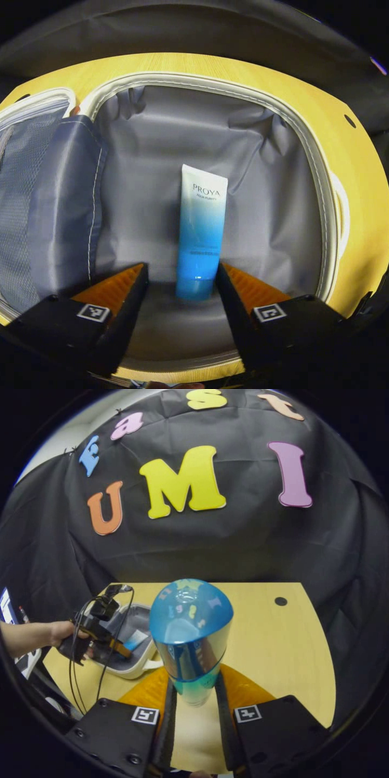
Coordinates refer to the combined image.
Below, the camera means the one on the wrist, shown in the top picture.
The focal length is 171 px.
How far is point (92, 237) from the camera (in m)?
0.110
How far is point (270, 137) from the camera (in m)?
0.168
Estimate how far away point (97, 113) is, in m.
0.112
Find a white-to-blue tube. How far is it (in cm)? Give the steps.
Pixel: (198, 232)
Edge pixels: (179, 232), (222, 234)
Span in pixels = sqrt((222 - 179)**2 + (234 - 232)**2) = 43 px
Real span ~ 3.6 cm
Distance = focal length * real span / span in pixels = 171 * 3.6 / 43 = 14.3 cm
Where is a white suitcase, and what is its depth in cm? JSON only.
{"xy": [329, 227], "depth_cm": 10.7}
